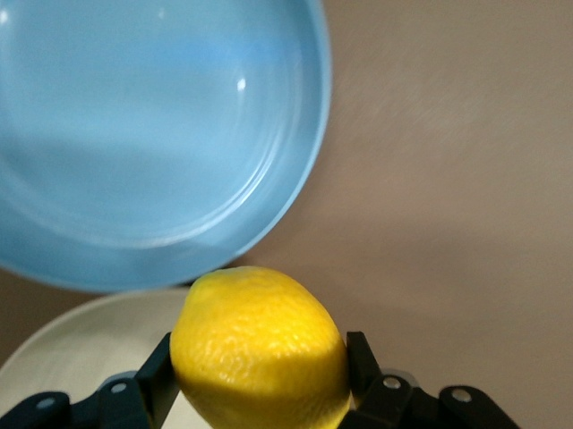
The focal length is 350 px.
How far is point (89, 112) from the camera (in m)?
0.170
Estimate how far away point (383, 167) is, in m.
0.188
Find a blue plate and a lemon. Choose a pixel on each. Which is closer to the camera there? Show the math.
Blue plate: at (164, 121), depth ≈ 17.3 cm
Lemon: at (260, 361), depth ≈ 12.1 cm
Comparison: 12.1 < 17.3
Answer: lemon
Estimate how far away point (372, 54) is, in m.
0.173
